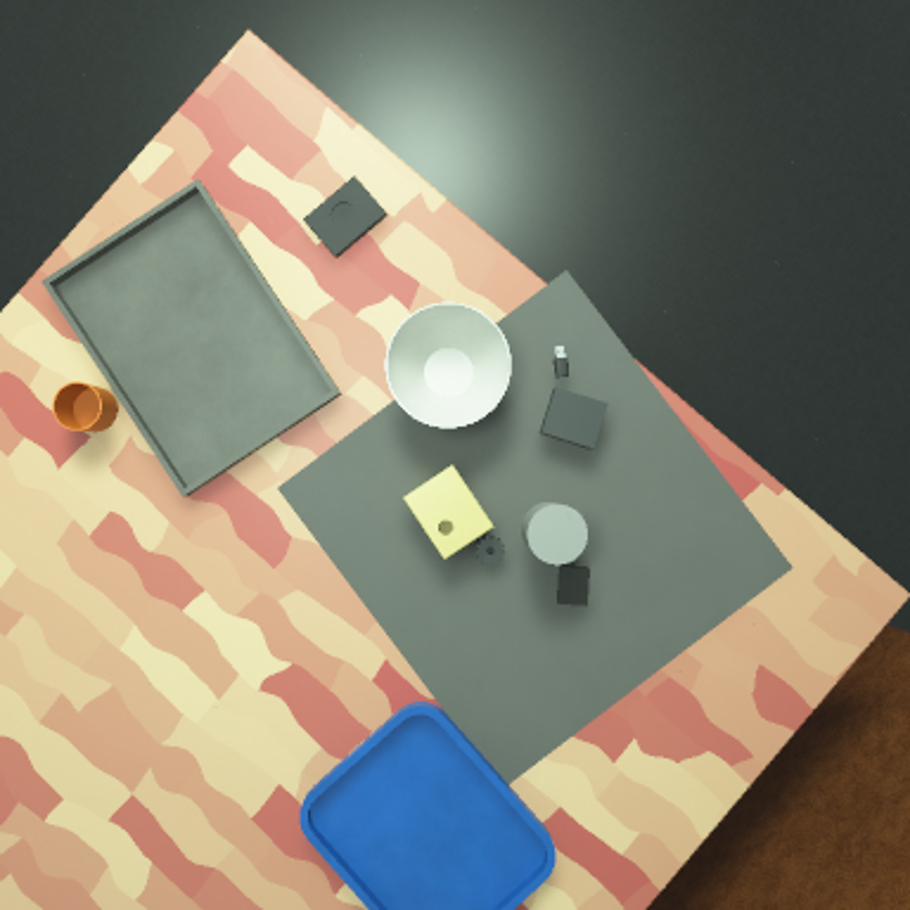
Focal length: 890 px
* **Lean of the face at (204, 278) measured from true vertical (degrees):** 90
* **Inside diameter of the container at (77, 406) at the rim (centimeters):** 4
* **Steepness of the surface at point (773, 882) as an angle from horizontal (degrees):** 90
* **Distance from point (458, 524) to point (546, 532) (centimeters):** 8
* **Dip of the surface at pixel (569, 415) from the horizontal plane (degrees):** 0
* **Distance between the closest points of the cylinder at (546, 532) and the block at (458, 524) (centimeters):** 3
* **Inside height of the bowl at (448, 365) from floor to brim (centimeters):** 6
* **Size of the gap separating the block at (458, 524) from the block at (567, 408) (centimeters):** 9
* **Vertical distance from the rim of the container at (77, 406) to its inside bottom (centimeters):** 4
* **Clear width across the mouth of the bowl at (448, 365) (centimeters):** 11
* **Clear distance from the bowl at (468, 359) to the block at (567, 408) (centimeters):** 5
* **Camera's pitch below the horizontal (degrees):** 89
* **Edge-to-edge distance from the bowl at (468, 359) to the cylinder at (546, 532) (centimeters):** 10
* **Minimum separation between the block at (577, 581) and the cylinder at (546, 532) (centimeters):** 1
